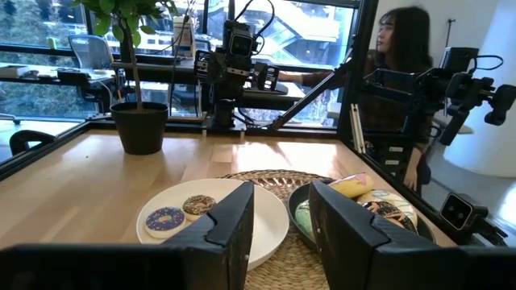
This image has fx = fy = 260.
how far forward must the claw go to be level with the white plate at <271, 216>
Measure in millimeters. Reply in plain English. The forward distance from the fingertips along the tool axis to the white plate at <271, 216> is 207 millimeters.
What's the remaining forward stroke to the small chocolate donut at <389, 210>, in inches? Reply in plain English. The along-axis distance from the fingertips to the small chocolate donut at <389, 210> works out to 6.5 inches.
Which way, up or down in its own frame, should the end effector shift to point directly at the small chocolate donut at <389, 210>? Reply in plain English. In the gripper's frame, pointing straight at the small chocolate donut at <389, 210> requires the gripper to move down.
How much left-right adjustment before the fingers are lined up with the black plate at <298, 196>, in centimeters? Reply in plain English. For the fingers to line up with the black plate at <298, 196>, the hand should shift 4.5 centimeters right.
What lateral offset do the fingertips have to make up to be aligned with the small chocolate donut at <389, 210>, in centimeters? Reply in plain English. The left/right gap between the gripper fingers and the small chocolate donut at <389, 210> measures 14.1 centimeters right.
